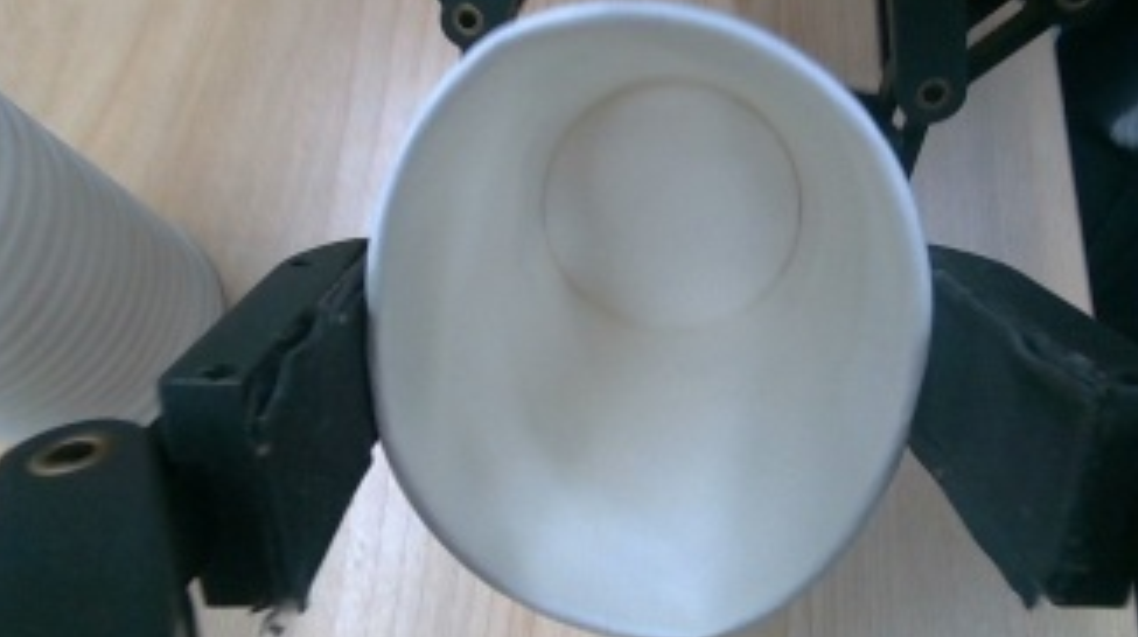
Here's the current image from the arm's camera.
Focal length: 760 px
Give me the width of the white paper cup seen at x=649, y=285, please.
My estimate is 0.067 metres.

